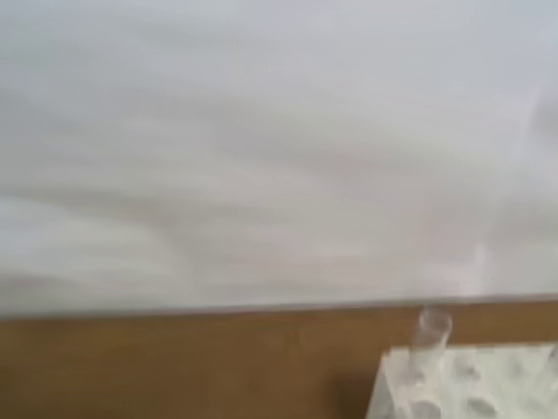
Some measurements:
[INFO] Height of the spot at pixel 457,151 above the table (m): 0.145
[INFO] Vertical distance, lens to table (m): 0.307
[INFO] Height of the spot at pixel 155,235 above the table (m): 0.075
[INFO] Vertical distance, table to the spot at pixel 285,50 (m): 0.208
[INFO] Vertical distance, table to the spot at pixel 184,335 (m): 0.000
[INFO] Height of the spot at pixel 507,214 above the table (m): 0.091
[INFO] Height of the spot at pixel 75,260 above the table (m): 0.054
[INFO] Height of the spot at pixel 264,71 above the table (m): 0.195
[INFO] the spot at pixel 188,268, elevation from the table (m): 0.044
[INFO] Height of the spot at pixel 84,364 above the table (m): 0.000
